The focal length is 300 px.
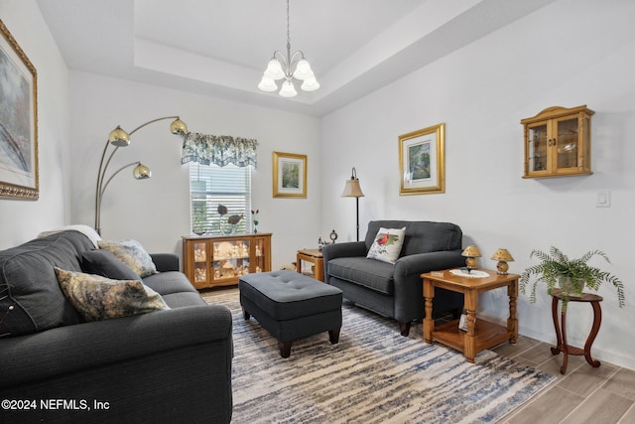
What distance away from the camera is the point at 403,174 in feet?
12.2

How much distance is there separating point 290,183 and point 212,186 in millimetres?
1214

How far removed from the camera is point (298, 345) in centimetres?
238

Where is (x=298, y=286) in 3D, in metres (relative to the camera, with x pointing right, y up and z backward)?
(-0.16, -0.60, -2.46)

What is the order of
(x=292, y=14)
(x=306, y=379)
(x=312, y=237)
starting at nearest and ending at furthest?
(x=306, y=379), (x=292, y=14), (x=312, y=237)

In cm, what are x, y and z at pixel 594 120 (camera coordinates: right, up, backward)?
(199, 66, -218)

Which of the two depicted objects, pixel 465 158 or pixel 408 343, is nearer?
pixel 408 343

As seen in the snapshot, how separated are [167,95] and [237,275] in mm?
2558

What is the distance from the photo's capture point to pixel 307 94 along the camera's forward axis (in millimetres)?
4602

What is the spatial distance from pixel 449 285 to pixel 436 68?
2399mm

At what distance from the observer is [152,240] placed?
12.8ft

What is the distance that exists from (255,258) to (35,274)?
3.20 m

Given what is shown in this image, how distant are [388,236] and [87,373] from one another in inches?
105

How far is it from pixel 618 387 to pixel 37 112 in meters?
4.25

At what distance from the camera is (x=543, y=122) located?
2324mm

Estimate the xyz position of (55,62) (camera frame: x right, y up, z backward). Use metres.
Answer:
(-2.46, 1.40, -2.84)

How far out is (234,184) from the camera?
4496 millimetres

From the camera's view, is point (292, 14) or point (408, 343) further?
point (292, 14)

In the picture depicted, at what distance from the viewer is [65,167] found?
324cm

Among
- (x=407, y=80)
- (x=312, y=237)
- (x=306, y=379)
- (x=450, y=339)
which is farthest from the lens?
(x=312, y=237)

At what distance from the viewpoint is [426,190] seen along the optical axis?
11.3ft

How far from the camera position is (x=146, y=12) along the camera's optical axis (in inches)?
115

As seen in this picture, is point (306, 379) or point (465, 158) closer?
point (306, 379)
